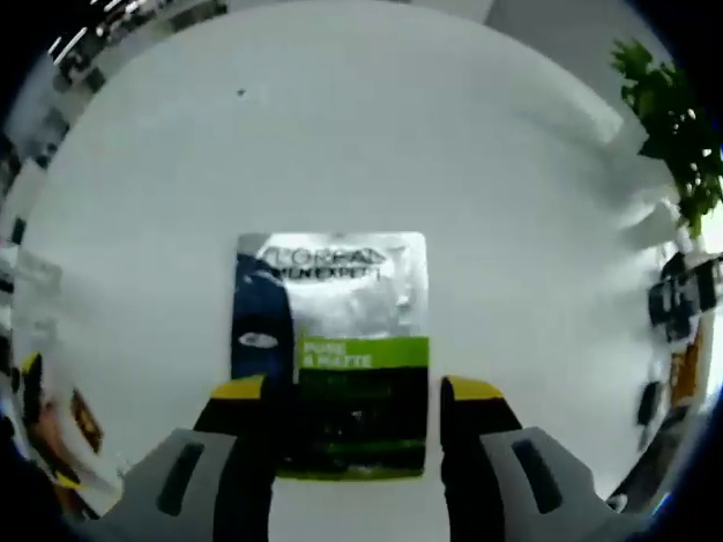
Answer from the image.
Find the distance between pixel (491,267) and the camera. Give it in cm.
14.5 centimeters

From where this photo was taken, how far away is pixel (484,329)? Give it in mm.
134 millimeters

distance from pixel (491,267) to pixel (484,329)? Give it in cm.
4.1 centimeters

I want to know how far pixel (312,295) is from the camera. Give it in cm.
13.0 centimeters

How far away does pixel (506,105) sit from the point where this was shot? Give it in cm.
20.5 centimeters

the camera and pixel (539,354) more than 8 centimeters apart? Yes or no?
yes

